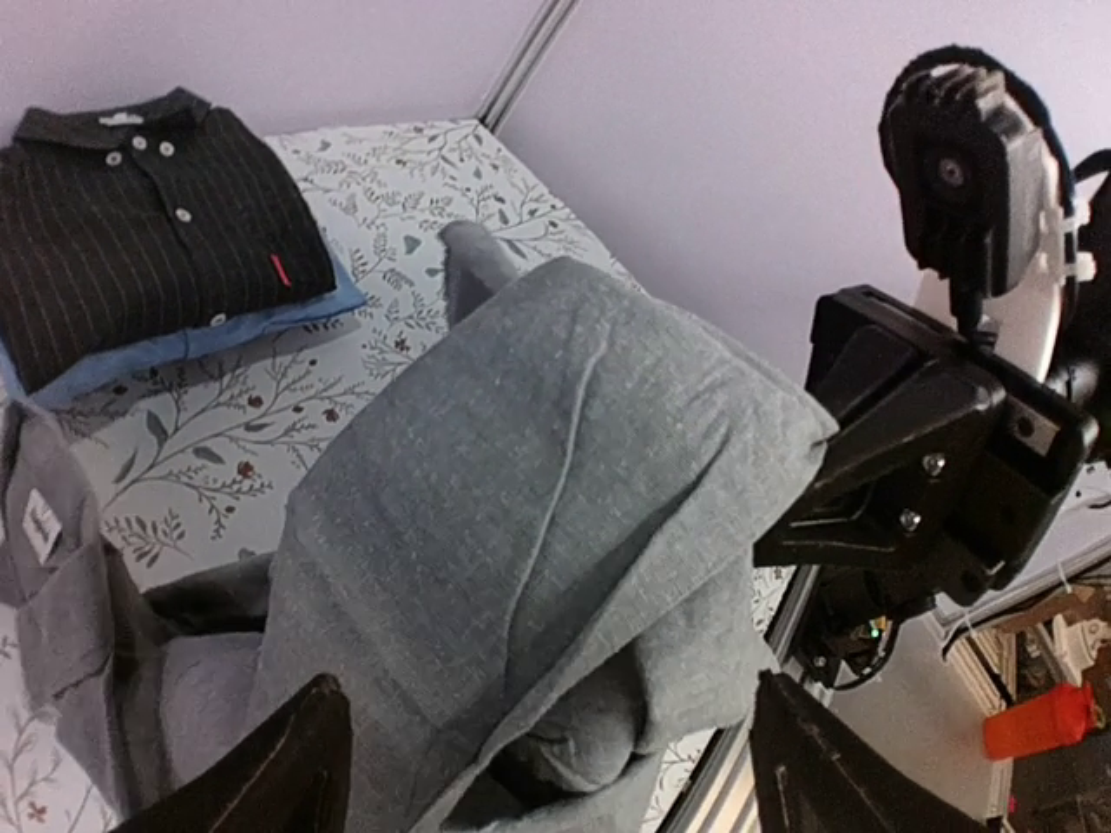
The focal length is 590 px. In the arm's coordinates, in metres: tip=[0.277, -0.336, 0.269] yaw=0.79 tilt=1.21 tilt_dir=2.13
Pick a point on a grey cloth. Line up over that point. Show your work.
Grey cloth: at (539, 516)
Where the gripper would land: (490, 726)
Gap right in the picture ≈ -0.003 m
Gap up in the picture ≈ 0.040 m
Picture right, in the arm's axes = (cos(yaw), sin(yaw)) = (cos(0.79), sin(0.79)) = (0.704, 0.710)
Picture up, in the arm's axes = (-sin(yaw), cos(yaw)) = (-0.710, 0.704)
Move = gap right · picture right + gap up · picture up = -0.003 · (0.704, 0.710) + 0.040 · (-0.710, 0.704) = (-0.031, 0.026) m
Goal = tip + move = (0.277, -0.336) + (-0.031, 0.026) = (0.246, -0.310) m
Distance to move = √((-0.031)² + 0.026²) = 0.040 m
Already lined up (within 0.02 m)? 0.040 ≥ 0.02, so no
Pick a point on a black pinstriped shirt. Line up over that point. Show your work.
Black pinstriped shirt: at (151, 221)
Where the gripper would land: (490, 726)
Gap right in the picture ≈ -0.188 m
Gap up in the picture ≈ 0.259 m
Picture right, in the arm's axes = (cos(yaw), sin(yaw)) = (cos(0.79), sin(0.79)) = (0.704, 0.710)
Picture up, in the arm's axes = (-sin(yaw), cos(yaw)) = (-0.710, 0.704)
Move = gap right · picture right + gap up · picture up = -0.188 · (0.704, 0.710) + 0.259 · (-0.710, 0.704) = (-0.316, 0.049) m
Goal = tip + move = (0.277, -0.336) + (-0.316, 0.049) = (-0.039, -0.287) m
Distance to move = √((-0.316)² + 0.049²) = 0.320 m
Already lined up (within 0.02 m)? 0.320 ≥ 0.02, so no
